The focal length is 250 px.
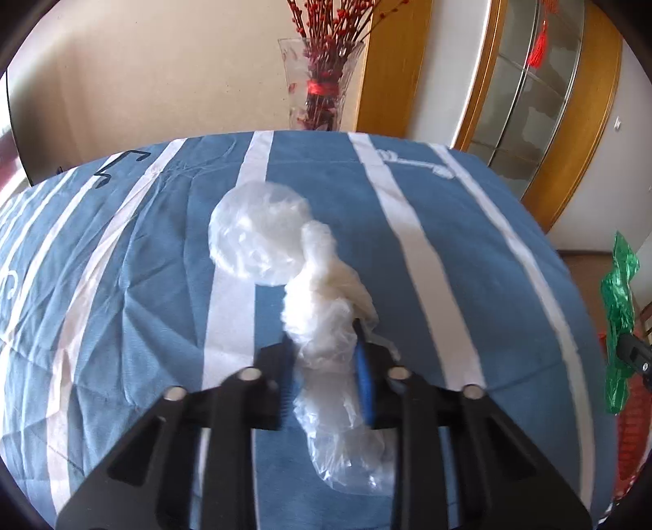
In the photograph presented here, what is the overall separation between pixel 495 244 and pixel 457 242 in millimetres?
51

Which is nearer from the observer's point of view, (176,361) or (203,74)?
(176,361)

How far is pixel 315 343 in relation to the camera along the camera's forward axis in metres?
0.10

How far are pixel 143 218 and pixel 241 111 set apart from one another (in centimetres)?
58.1

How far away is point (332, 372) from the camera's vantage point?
0.09m

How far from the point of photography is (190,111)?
0.55 m

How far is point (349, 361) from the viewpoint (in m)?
0.10

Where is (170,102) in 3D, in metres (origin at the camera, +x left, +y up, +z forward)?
(0.453, 0.482, 0.512)

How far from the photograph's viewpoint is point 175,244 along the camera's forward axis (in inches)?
6.43

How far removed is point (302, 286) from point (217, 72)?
710 millimetres

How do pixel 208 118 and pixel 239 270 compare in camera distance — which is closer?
pixel 239 270

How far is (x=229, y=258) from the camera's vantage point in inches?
4.81

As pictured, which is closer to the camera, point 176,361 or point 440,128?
point 176,361

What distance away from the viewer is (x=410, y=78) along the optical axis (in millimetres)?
525

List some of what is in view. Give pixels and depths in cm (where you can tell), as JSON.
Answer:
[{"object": "glass vase", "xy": [320, 81]}, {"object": "crumpled white plastic bag", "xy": [322, 313], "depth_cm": 10.0}, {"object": "clear plastic ball", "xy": [256, 232]}, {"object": "blue striped table", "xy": [447, 228], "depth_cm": 20.2}]

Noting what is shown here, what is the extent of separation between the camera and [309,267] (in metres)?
0.11

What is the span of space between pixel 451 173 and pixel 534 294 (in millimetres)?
189

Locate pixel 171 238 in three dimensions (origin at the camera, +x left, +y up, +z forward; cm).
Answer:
(11.8, 2.1, 16.7)
